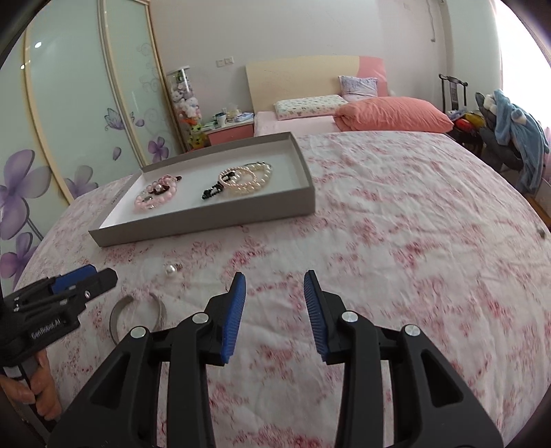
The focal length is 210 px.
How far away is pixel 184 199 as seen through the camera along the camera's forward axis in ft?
0.990

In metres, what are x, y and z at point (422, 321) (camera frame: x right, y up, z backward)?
(0.110, -0.072, -0.118)

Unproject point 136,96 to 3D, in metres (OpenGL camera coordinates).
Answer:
(-1.174, 1.077, -1.268)

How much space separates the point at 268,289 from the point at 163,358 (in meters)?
0.112

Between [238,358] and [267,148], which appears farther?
[267,148]

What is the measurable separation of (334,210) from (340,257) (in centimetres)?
6.7

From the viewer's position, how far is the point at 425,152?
0.322 metres

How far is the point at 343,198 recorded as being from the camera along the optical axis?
242 millimetres

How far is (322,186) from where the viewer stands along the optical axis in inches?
10.56

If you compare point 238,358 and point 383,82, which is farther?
point 383,82

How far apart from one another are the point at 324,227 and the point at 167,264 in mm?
171

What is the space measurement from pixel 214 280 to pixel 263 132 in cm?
148.6

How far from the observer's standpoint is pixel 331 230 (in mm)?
208

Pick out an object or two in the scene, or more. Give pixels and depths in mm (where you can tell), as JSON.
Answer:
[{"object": "bedspread", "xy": [413, 241], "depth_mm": 176}, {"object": "silver open bangle", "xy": [119, 317]}, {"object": "grey tray", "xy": [207, 226], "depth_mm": 230}, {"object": "pearl earring", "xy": [171, 269], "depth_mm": 190}]

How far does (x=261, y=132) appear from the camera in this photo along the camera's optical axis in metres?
1.486

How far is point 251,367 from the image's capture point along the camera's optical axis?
12.0cm

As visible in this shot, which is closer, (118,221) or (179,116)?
(118,221)

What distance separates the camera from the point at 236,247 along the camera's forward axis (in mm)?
211
